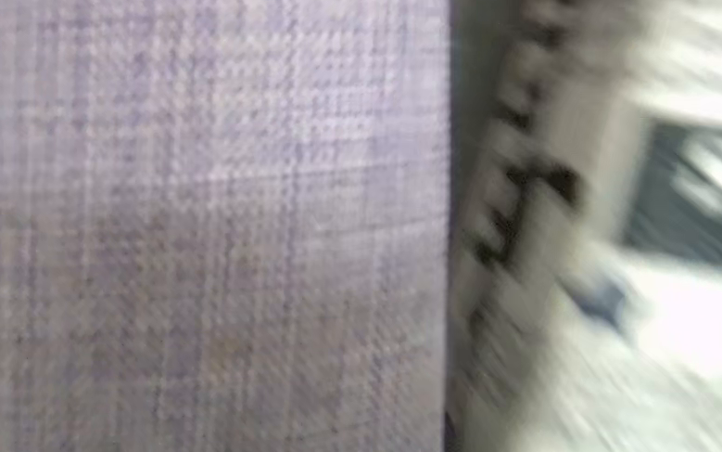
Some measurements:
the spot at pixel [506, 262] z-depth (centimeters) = 9.1
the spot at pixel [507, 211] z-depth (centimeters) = 9.4
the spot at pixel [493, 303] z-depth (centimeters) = 9.2
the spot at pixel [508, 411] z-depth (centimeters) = 9.0
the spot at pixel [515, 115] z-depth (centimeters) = 9.8
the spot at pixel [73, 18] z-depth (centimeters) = 5.1
